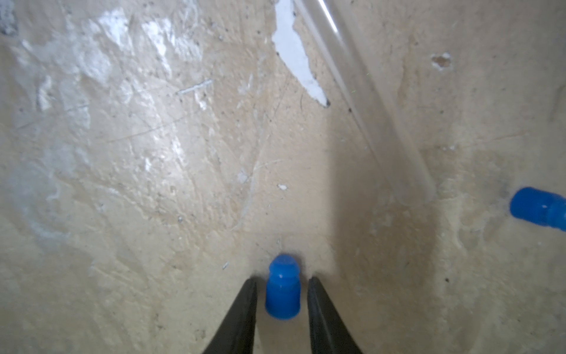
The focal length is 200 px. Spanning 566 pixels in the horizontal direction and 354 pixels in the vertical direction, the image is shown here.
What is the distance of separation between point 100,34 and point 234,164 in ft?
0.207

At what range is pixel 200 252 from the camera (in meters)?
0.091

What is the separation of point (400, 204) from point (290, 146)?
0.060 meters

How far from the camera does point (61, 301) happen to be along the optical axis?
0.293ft

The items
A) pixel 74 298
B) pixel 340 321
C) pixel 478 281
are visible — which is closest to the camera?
pixel 340 321

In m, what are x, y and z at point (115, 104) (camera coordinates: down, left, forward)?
(-0.025, 0.064, 0.076)

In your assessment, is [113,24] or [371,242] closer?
[113,24]

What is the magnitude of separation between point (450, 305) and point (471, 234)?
0.041 meters

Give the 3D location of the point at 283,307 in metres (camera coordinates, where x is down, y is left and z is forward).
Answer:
(0.053, -0.001, 0.087)

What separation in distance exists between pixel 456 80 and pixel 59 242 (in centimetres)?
18.3

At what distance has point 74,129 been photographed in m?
0.076

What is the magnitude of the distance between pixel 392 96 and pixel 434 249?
7.7 cm

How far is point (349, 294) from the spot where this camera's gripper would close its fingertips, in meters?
0.037

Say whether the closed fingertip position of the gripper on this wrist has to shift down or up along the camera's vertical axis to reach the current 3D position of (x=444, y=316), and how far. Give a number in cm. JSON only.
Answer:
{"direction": "down", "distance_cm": 2.4}

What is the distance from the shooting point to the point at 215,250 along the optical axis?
9.2cm

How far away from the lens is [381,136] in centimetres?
8.9

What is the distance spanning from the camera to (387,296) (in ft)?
0.351

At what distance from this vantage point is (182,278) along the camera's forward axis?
9.3cm

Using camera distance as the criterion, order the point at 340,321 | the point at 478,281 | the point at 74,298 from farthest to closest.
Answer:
1. the point at 478,281
2. the point at 74,298
3. the point at 340,321

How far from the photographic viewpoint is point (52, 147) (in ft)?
0.251

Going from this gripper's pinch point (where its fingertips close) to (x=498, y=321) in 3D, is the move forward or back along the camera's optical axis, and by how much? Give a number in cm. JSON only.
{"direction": "forward", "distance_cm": 2.4}

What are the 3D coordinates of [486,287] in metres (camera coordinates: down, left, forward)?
(0.059, -0.117, 0.113)

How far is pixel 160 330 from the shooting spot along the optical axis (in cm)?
9.7

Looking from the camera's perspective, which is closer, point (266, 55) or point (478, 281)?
point (266, 55)

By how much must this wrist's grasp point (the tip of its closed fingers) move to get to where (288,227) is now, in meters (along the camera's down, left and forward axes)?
(-0.028, -0.003, -0.002)

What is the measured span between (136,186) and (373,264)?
0.115 meters
